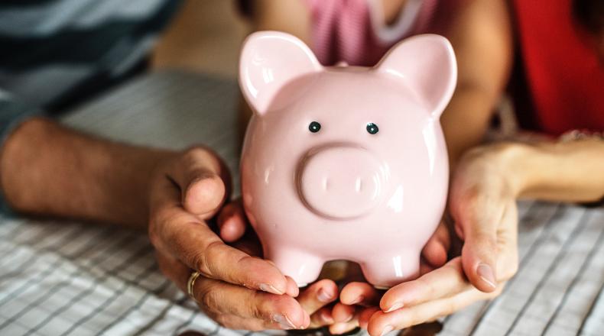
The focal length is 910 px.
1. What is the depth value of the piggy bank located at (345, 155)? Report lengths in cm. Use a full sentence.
The camera sees the piggy bank located at (345, 155) at a depth of 44.9 cm.
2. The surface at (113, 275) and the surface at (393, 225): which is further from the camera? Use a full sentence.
Out of the surface at (113, 275) and the surface at (393, 225), the one further from the camera is the surface at (113, 275).
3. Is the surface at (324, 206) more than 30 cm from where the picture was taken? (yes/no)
Yes.
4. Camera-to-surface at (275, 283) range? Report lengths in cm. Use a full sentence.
The camera is separated from the surface at (275, 283) by 45.4 cm.
